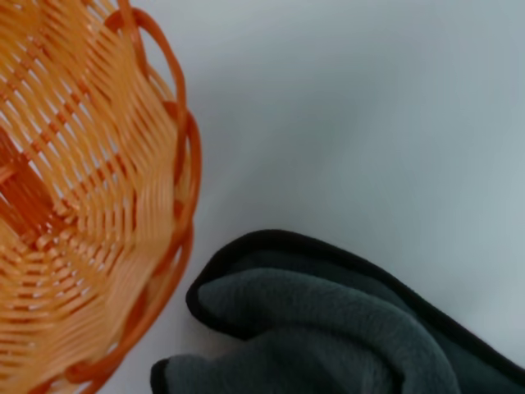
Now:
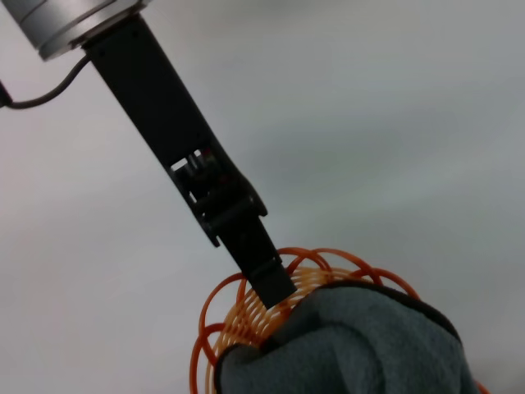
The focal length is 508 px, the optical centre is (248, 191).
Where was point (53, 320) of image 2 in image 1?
out of view
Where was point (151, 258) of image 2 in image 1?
out of view
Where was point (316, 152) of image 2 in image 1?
out of view
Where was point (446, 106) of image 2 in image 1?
out of view
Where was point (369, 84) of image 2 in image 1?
out of view
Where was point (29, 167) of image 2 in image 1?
out of view
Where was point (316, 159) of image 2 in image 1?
out of view
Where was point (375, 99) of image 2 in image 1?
out of view
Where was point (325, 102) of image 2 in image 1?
out of view
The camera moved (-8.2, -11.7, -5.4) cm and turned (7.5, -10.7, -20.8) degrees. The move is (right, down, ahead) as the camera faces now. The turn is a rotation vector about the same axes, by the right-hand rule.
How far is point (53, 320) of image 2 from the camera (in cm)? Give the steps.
Match in image 1: out of view, so can't triangulate
Depth ≈ 36.4 cm
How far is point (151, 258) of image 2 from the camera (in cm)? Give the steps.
Match in image 1: out of view, so can't triangulate
Depth ≈ 36.8 cm
